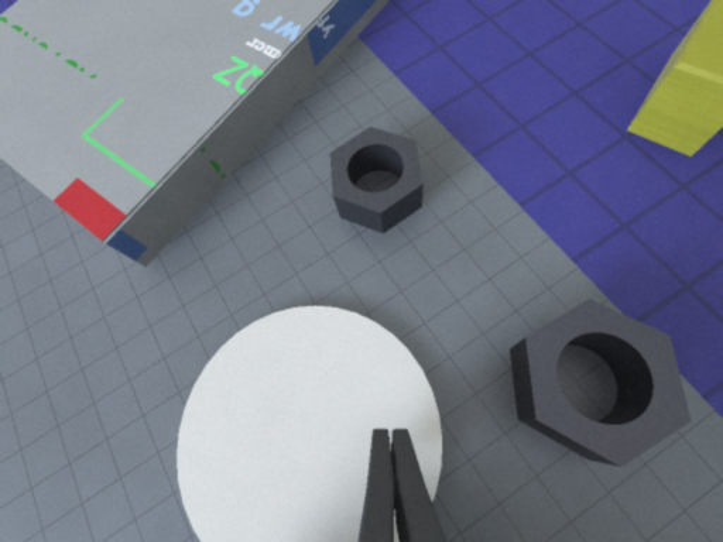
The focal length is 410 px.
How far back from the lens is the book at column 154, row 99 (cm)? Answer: I'd say 16.0 centimetres.
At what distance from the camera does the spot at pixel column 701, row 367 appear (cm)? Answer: Roughly 12.7 centimetres from the viewpoint.
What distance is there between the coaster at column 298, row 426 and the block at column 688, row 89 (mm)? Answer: The distance is about 168 millimetres.
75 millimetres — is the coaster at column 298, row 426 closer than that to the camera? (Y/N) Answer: N
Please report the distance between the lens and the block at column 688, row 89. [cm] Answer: The camera is 13.3 centimetres from the block at column 688, row 89.
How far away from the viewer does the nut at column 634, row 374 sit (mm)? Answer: The depth is 117 millimetres.
